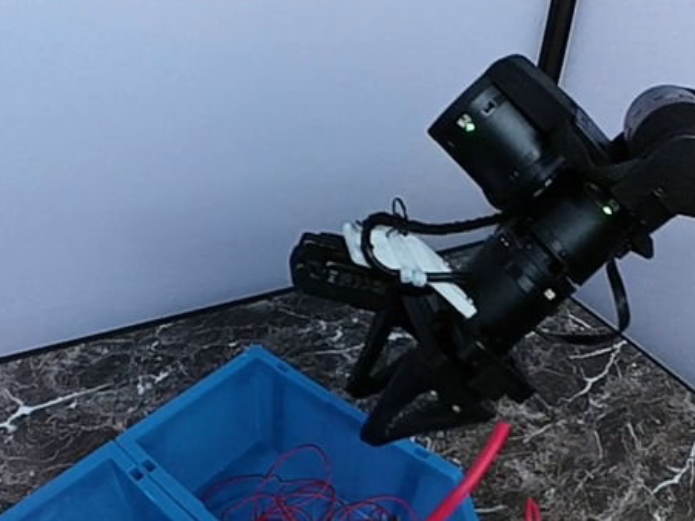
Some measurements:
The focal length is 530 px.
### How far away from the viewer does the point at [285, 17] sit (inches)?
21.6 inches.

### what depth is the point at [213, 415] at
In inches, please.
16.4 inches.

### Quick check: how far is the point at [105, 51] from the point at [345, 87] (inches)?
11.6 inches.

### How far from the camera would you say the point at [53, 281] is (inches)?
21.7 inches.

